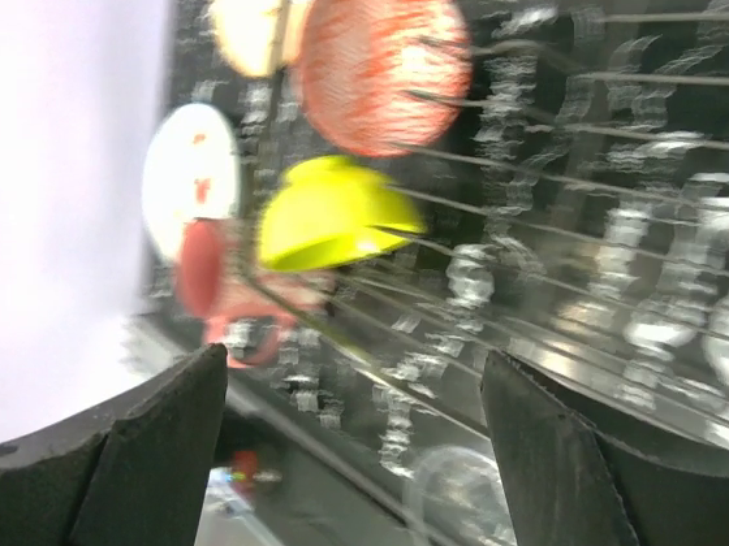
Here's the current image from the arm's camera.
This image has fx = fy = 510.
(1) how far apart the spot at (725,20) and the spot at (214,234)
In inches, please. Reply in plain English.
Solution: Measured in 3D, the distance from the spot at (725,20) to the spot at (214,234) is 13.9 inches.
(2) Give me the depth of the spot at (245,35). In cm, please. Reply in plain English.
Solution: Looking through the camera, the spot at (245,35) is about 54.0 centimetres away.
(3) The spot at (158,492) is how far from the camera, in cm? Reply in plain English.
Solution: The distance between the lens and the spot at (158,492) is 9.5 centimetres.
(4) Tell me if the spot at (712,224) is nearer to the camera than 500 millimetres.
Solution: Yes.
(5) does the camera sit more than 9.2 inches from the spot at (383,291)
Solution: Yes.
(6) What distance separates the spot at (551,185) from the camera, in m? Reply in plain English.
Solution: Along the camera's viewing axis, the spot at (551,185) is 0.335 metres out.
